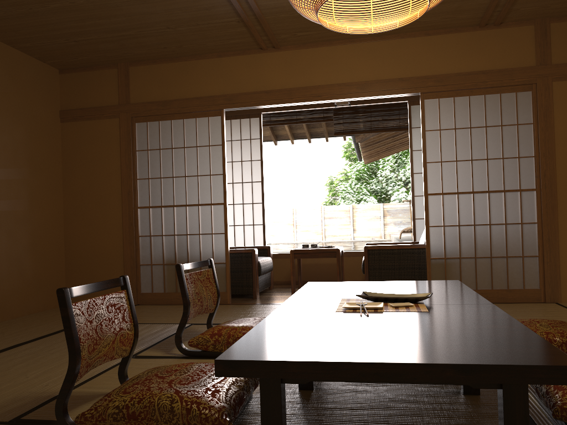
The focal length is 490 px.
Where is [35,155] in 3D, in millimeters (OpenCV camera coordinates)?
(-2431, -652, 4807)

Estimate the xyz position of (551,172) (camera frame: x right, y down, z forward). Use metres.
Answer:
(2.34, -0.44, 4.30)

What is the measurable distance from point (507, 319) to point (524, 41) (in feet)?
11.2

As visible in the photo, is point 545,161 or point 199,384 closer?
point 199,384

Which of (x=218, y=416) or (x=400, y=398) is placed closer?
(x=218, y=416)

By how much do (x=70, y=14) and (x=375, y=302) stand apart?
10.9 ft

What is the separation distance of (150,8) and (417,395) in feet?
11.2

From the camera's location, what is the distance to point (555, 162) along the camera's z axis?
169 inches

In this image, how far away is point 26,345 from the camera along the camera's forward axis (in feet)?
10.9

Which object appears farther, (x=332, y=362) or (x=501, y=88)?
(x=501, y=88)

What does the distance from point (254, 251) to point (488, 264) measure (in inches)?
164

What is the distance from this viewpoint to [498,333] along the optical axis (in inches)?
65.2

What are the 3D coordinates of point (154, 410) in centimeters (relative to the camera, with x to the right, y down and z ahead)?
(-45, 66, 171)

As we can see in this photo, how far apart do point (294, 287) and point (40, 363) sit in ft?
9.45

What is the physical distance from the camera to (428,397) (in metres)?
2.08

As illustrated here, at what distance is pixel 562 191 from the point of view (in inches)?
169

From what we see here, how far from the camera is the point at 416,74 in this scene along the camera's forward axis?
4.53 m

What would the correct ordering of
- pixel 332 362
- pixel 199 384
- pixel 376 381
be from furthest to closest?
pixel 199 384
pixel 376 381
pixel 332 362

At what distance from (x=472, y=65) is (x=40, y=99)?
4.17 m

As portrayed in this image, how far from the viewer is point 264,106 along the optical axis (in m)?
4.82

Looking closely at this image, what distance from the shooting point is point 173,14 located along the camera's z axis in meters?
3.98

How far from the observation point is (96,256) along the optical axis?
513 cm

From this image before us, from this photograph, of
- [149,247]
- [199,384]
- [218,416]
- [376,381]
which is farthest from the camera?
[149,247]
